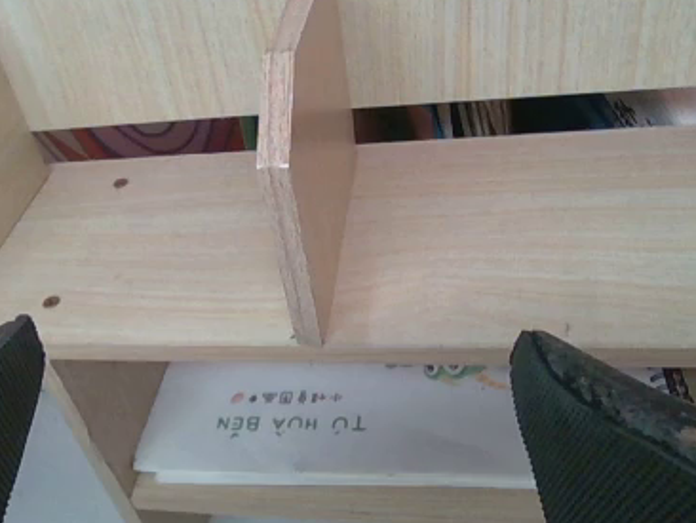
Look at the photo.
Q1. find the forward offset of the white booklet at (282,425) from the fingertips along the approach axis
A1. 4.4 inches.

